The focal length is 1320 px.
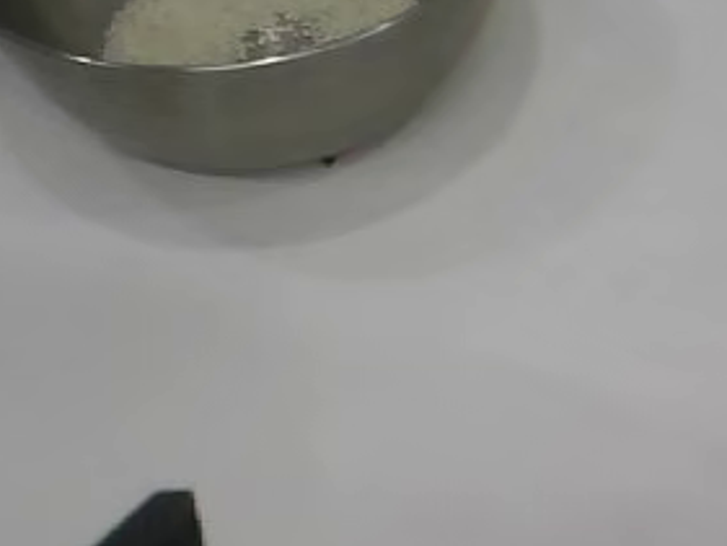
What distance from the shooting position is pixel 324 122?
1.486 feet

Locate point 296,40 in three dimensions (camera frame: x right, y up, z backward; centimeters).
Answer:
(-2.6, 9.2, -53.0)

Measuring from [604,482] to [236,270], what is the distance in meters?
0.15

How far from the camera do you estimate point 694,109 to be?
0.48 m

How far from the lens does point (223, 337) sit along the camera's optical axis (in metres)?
0.44

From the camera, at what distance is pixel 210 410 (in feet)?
1.38

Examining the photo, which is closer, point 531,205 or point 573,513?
point 573,513

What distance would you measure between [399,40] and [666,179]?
110mm

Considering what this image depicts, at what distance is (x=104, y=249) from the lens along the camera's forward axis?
1.544 feet

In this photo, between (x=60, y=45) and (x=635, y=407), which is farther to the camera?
(x=60, y=45)

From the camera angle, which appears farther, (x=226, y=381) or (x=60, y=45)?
(x=60, y=45)

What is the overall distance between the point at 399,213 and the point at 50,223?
0.402 ft

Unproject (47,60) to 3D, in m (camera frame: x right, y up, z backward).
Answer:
(-0.097, 0.066, -0.428)

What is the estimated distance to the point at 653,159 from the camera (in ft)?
1.54

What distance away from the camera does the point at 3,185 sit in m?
0.50

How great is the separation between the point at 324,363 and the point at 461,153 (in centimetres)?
10.3

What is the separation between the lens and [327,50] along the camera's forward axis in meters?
0.41

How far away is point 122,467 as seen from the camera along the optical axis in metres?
0.41

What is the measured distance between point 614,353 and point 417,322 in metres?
0.07

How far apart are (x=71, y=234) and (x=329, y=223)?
0.295ft

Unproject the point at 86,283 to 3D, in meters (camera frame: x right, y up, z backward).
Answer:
(-0.092, -0.003, -0.462)
